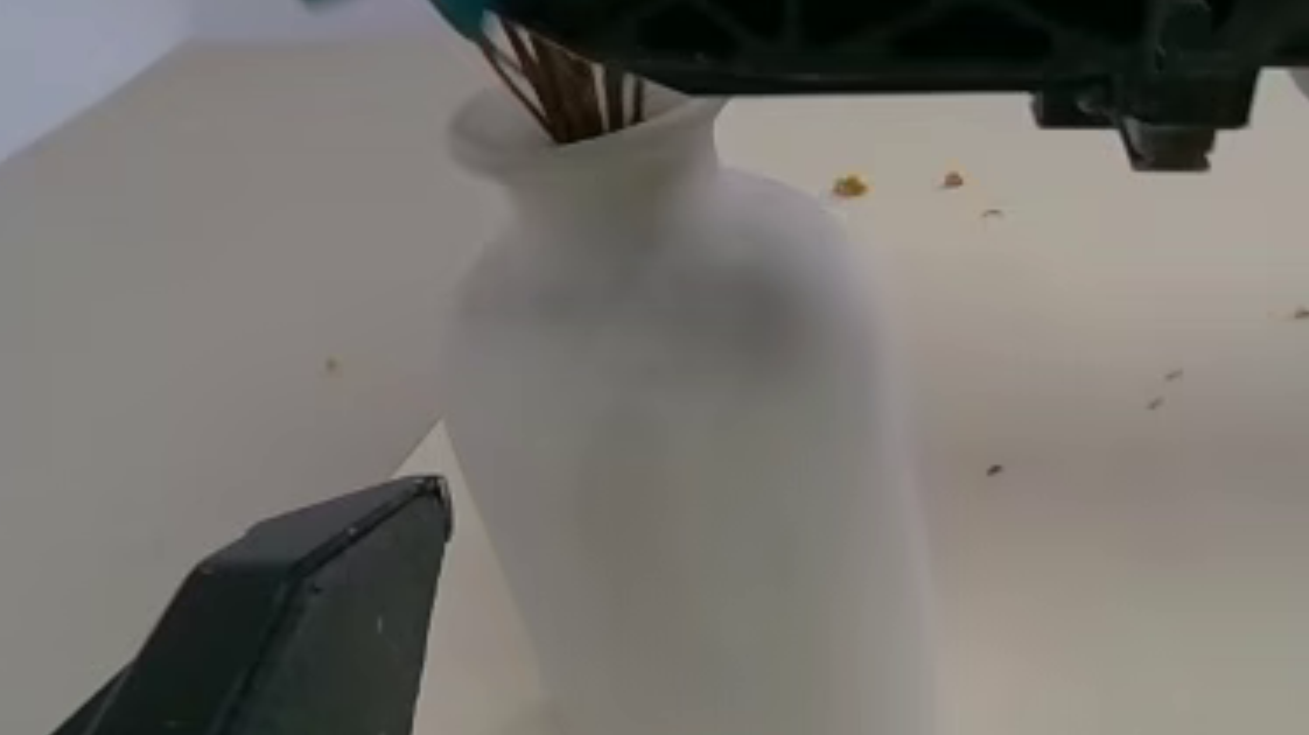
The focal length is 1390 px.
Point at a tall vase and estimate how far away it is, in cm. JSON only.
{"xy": [673, 425], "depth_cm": 21.1}
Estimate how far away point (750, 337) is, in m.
0.212
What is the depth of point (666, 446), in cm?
21.2
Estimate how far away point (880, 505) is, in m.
0.243
